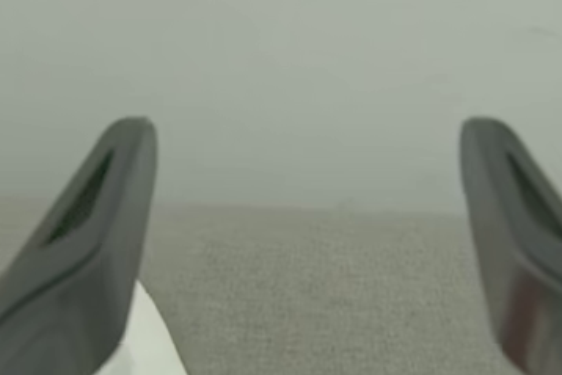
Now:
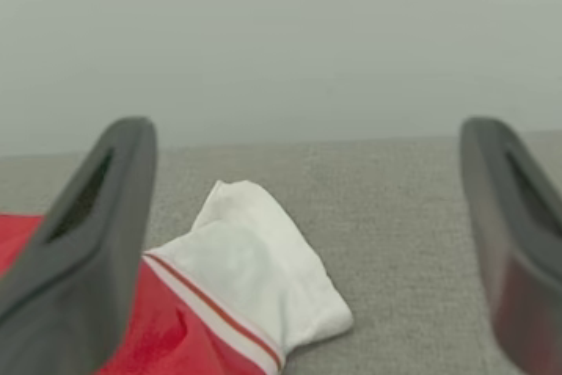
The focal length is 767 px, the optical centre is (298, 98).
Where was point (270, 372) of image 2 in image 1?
out of view
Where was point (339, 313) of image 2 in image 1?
out of view
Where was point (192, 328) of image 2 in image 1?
out of view
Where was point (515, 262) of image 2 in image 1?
on the gripper
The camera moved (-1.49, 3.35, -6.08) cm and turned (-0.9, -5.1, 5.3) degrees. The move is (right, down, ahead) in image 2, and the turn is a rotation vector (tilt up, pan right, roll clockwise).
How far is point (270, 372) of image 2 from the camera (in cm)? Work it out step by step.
Match in image 1: out of view, so can't triangulate
Depth ≈ 29.3 cm
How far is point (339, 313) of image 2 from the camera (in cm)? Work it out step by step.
Match in image 1: out of view, so can't triangulate
Depth ≈ 32.6 cm
